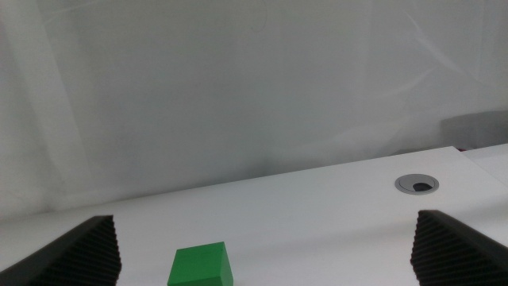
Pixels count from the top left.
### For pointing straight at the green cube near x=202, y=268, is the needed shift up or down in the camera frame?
down

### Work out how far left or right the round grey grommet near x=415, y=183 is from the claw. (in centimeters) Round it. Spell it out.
right twenty-two centimetres

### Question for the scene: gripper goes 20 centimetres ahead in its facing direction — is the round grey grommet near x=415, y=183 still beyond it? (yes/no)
yes

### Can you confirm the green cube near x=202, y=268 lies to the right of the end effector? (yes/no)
no

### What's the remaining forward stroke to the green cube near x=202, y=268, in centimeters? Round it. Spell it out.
seventeen centimetres

